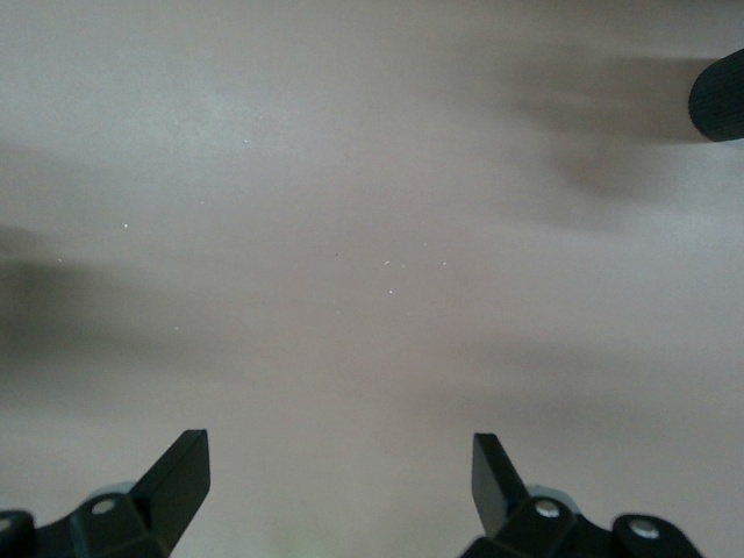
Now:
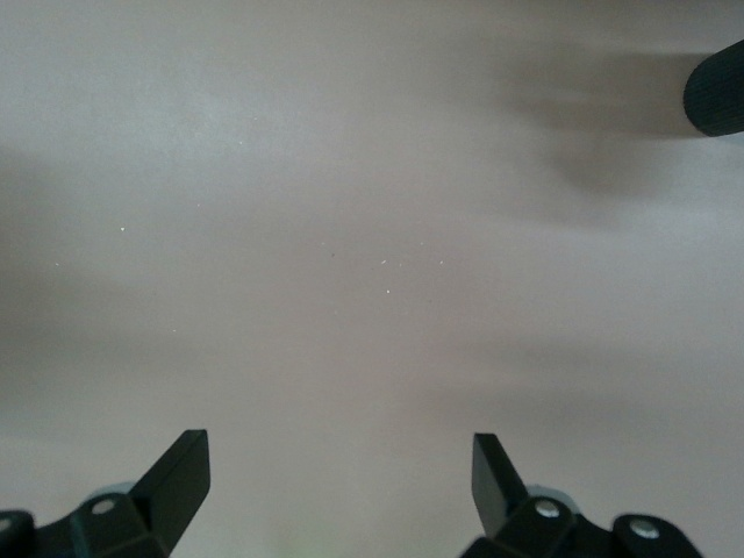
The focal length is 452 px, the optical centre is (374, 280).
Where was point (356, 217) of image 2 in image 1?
[360, 218]
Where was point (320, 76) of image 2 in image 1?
[326, 75]
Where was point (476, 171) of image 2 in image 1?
[480, 173]
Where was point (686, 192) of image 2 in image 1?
[690, 197]
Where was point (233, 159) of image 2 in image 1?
[237, 158]
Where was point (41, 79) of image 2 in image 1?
[46, 75]
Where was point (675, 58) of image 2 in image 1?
[681, 63]
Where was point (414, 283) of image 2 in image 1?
[417, 283]
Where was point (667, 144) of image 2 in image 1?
[672, 149]
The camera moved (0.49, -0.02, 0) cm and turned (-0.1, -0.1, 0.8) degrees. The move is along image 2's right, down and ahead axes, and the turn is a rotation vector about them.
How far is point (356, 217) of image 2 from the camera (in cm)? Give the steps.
Match in image 1: (360, 218)
Lens distortion: small
Without the rotation = (360, 218) rotated by (0.1, 0.1, -0.8) degrees = (360, 217)
Parallax in x = 360 - 356 = 4 px, too small to triangulate
Depth: about 56.9 cm
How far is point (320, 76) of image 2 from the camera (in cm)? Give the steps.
Match in image 1: (326, 75)
Lens distortion: small
Without the rotation = (326, 75) rotated by (0.1, 0.1, -0.8) degrees = (324, 75)
Parallax in x = 324 - 320 = 4 px, too small to triangulate
Depth: about 54.3 cm
